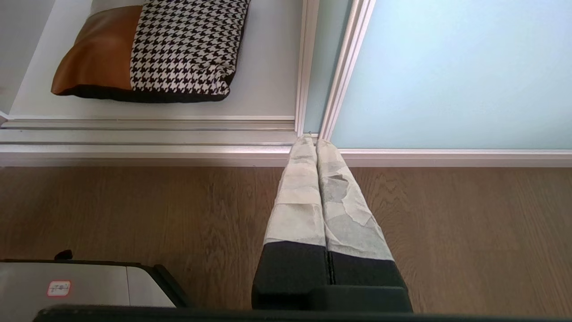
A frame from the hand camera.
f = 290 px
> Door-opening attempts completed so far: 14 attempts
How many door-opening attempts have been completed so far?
So far, 14 attempts have been completed.
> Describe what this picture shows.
A gripper with tape-wrapped fingers points toward a white-framed sliding door, with a patterned cushion lying on a white surface behind the track and a wood floor in front.
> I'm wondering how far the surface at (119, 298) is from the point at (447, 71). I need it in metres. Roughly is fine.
0.60 meters.
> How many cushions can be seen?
Just one
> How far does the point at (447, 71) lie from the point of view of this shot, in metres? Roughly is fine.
0.44 meters.
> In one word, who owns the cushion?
Unknown
